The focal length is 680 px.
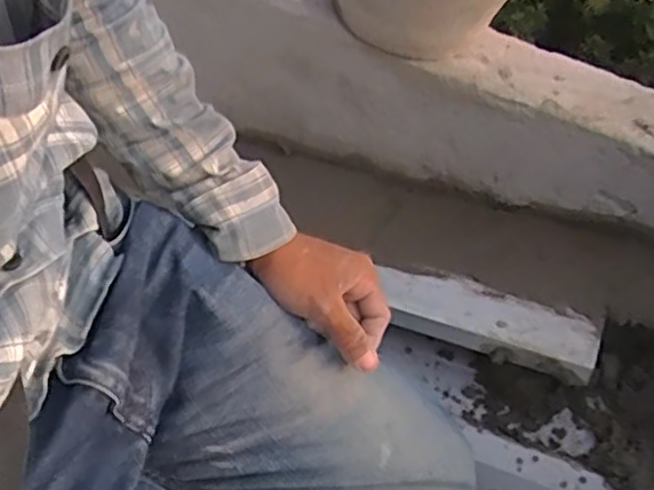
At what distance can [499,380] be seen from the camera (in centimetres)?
72.5

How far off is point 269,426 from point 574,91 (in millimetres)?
487

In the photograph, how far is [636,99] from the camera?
0.757m

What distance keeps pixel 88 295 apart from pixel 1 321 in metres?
0.088

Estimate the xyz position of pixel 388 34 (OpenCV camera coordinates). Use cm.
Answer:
(6.1, -21.5, 69.8)

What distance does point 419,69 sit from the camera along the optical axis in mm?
719

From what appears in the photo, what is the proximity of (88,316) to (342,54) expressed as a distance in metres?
0.456

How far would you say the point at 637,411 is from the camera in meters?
0.709

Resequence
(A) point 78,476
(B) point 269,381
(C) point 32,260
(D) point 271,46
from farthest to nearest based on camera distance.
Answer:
1. (D) point 271,46
2. (B) point 269,381
3. (A) point 78,476
4. (C) point 32,260

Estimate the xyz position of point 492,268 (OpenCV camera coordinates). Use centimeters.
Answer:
(18.2, 2.5, 79.7)

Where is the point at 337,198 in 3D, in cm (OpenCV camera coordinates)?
(1.2, -5.9, 85.9)

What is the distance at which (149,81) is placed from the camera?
1.409 feet

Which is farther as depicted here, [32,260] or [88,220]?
[88,220]

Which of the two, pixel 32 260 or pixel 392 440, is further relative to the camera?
pixel 392 440

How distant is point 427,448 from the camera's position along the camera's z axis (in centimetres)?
54.6

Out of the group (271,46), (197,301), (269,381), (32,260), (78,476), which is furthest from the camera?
(271,46)

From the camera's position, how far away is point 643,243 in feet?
2.448

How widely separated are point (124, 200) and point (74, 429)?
16.7 centimetres

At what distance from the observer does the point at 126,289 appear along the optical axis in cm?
40.9

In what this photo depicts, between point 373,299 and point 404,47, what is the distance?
304 mm

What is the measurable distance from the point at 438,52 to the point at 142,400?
46.1 centimetres

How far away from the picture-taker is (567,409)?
0.712 m

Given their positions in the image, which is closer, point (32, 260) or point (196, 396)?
point (32, 260)
